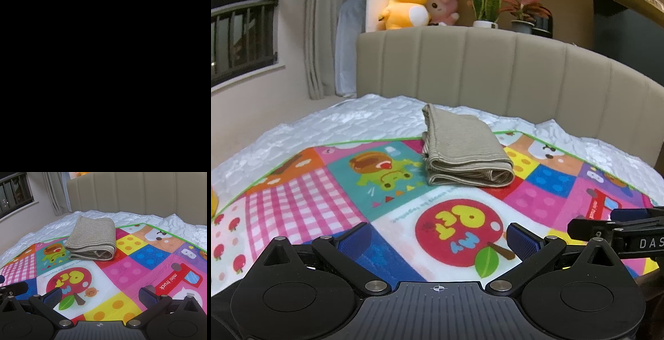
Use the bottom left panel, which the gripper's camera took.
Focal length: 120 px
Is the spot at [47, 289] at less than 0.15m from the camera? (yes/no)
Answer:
no
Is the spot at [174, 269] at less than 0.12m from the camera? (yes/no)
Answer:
no
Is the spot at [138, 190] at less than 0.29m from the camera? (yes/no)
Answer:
no
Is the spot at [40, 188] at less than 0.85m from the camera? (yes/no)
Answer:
no
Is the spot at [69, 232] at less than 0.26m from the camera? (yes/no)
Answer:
no
